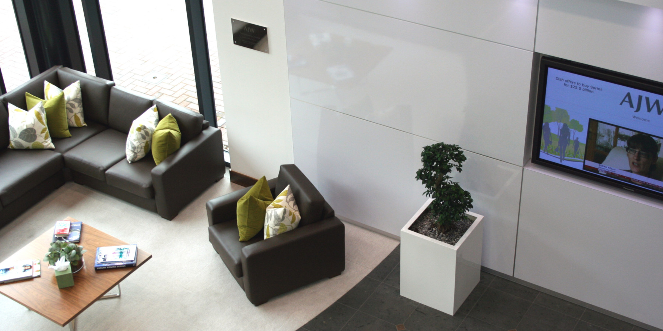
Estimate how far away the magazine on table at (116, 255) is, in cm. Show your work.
Opposite edges: (96, 256), (136, 252)
True size ~ 33.3 cm
Size in pixels = sqrt((136 - 96)**2 + (256 - 252)**2) = 40 px
Focal length ~ 620 px
Distance = focal length * true size / size in pixels = 620 * 33.3 / 40 = 516.1 cm
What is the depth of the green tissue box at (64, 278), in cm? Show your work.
Opposite edges: (68, 265), (73, 285)
True size ~ 16.1 cm
Size in pixels = sqrt((73 - 68)**2 + (285 - 265)**2) = 21 px
Distance = focal length * true size / size in pixels = 620 * 16.1 / 21 = 475.3 cm
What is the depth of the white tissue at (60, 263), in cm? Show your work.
Opposite edges: (48, 268), (65, 256)
True size ~ 15.8 cm
Size in pixels = sqrt((65 - 48)**2 + (268 - 256)**2) = 21 px
Distance = focal length * true size / size in pixels = 620 * 15.8 / 21 = 466.5 cm
